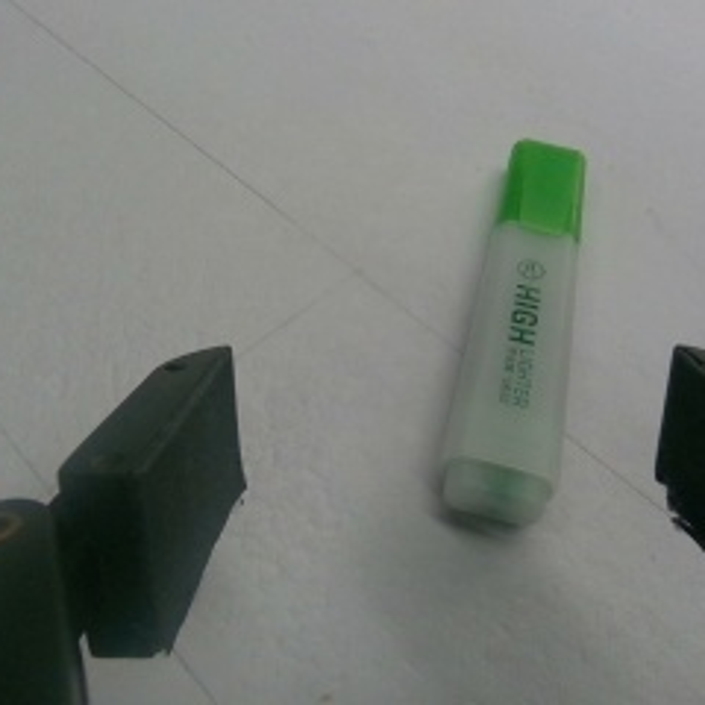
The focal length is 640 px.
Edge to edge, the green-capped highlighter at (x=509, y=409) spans 2.3 cm.
